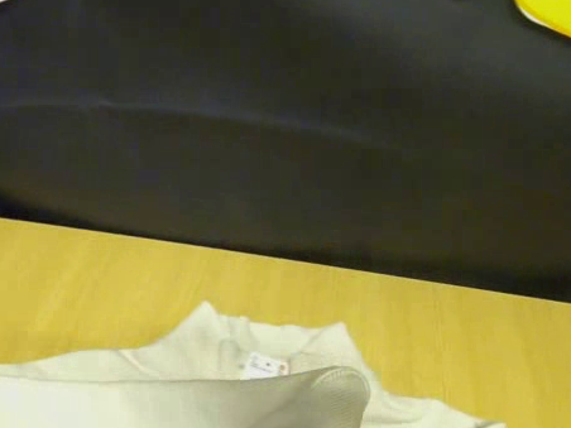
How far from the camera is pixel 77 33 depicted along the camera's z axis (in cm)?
30.8

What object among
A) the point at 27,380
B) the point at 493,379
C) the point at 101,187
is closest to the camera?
the point at 27,380

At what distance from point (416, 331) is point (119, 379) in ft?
0.98

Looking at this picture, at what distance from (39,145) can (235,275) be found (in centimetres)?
28.7

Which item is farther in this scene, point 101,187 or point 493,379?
point 101,187

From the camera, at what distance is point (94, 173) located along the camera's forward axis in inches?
16.19

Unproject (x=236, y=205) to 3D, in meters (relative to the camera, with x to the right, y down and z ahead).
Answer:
(-0.050, -0.011, 0.412)

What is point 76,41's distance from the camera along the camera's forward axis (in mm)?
313

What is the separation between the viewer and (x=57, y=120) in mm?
370

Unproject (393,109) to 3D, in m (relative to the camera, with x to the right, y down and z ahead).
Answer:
(0.084, -0.100, 0.314)

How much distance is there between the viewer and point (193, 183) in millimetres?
401

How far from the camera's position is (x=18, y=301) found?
0.39 meters

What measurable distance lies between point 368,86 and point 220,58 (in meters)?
0.12

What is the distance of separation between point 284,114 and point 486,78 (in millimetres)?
167

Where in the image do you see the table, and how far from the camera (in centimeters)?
[542, 357], 35.9 centimeters

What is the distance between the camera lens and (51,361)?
318 millimetres

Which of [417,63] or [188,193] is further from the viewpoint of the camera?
[188,193]

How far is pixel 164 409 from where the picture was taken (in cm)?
23.3
